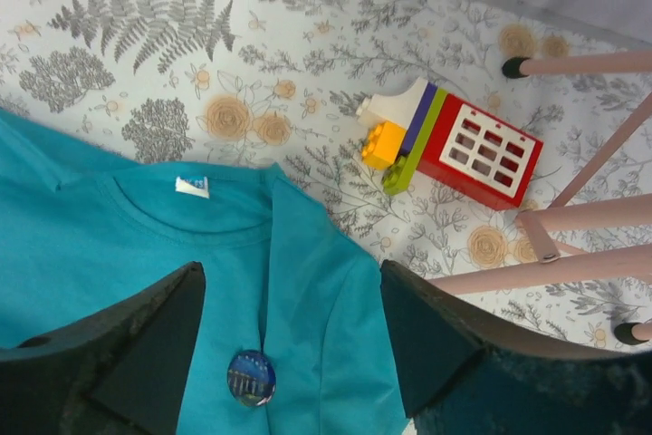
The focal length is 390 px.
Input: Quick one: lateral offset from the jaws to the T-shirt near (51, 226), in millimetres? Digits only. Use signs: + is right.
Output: -196
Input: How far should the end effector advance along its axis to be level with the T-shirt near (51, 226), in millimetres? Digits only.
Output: 117
